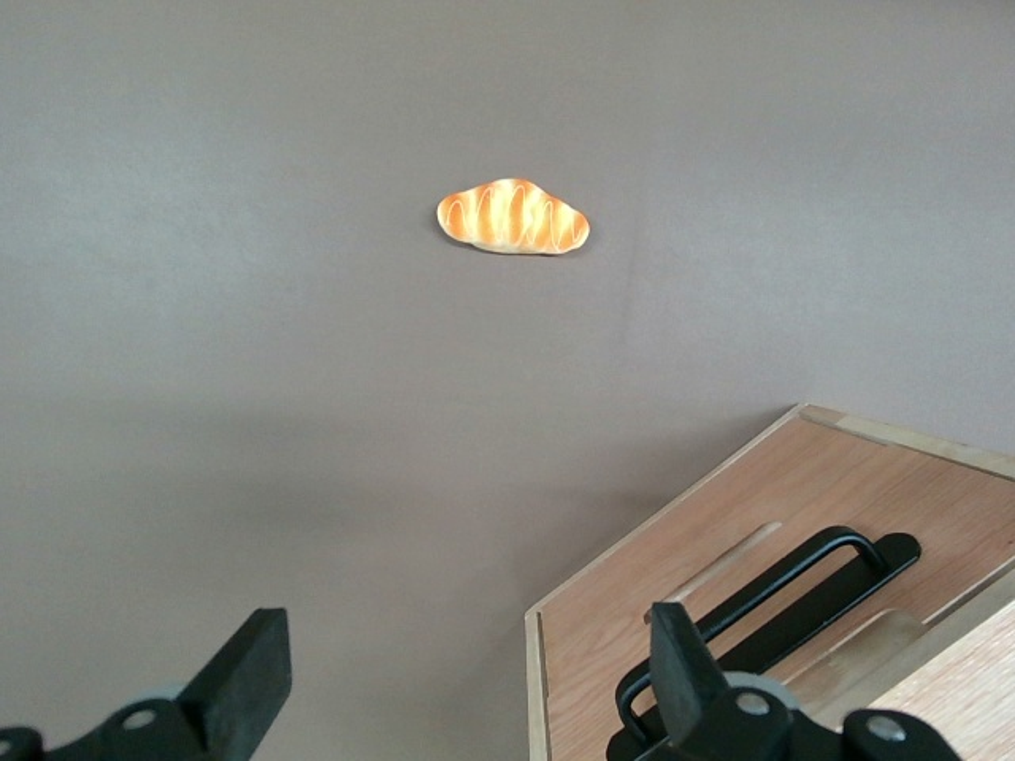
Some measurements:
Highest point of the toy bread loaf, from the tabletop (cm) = 3.3
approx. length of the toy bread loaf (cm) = 12.7
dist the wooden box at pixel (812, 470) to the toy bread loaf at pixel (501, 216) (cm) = 32.2
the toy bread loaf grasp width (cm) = 6.2
